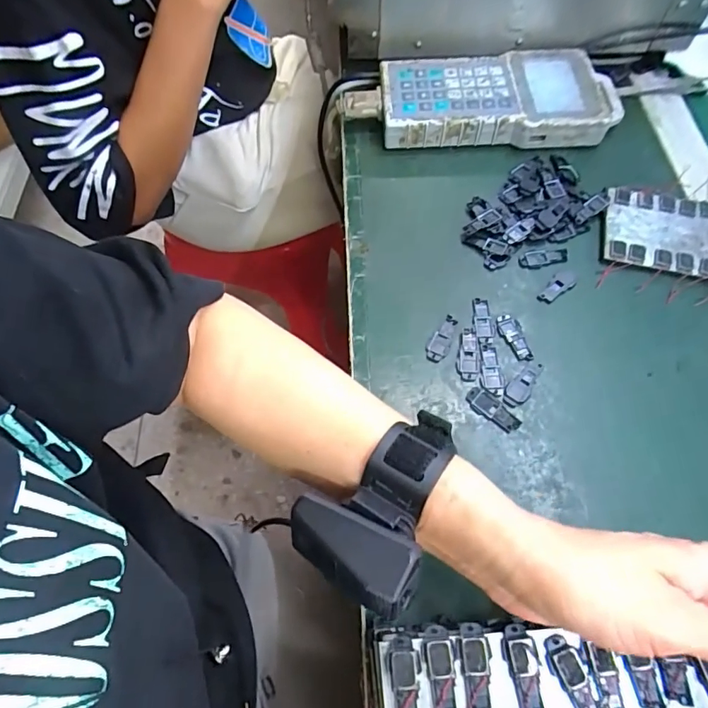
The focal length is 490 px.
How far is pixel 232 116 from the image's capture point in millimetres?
625

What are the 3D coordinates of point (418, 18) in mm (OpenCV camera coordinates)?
(61, -315, 457)

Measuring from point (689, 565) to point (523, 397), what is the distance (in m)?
0.149

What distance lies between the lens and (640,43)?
479mm

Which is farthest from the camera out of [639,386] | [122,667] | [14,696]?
[639,386]

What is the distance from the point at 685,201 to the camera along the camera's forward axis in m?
0.415

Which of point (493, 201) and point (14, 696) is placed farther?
point (493, 201)

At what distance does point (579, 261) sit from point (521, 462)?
17.8cm

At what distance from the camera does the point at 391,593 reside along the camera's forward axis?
21.5 cm

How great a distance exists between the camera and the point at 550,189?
42.7 centimetres

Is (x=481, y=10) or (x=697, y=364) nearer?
(x=697, y=364)

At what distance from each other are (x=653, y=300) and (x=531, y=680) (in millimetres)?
285

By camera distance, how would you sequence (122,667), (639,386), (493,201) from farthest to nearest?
(493,201) > (639,386) > (122,667)

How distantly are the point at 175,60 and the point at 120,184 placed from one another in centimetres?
13.5

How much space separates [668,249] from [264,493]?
0.848m

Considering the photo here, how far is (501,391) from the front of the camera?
0.348 metres

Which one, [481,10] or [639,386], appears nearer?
[639,386]

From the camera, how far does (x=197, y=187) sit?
0.621 m

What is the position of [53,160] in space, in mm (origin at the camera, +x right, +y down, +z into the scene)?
(-296, -190, 479)

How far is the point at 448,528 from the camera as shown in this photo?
0.782ft

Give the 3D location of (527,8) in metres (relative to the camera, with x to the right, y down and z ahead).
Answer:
(0.163, -0.324, 0.458)

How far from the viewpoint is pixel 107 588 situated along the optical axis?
0.668 feet
